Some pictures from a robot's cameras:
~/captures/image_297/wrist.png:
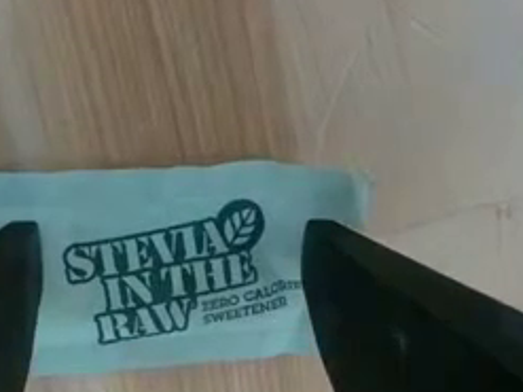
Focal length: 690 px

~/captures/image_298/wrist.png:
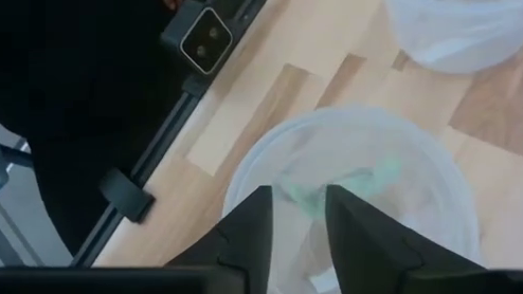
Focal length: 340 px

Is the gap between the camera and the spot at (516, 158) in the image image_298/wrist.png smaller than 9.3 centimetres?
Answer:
No
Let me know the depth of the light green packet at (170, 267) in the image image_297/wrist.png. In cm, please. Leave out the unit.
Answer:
11.0
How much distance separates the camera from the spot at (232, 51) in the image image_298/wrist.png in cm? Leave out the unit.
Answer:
30.8
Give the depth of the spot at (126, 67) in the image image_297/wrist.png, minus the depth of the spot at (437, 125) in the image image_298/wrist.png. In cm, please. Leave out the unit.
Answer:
-12.6
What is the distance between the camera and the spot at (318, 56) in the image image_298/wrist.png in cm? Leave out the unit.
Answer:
27.5
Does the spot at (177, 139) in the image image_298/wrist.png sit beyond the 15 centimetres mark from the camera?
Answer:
Yes
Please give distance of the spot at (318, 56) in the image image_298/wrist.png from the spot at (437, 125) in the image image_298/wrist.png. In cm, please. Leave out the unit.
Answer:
10.5
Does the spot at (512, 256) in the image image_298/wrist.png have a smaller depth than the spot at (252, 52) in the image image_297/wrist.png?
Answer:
No
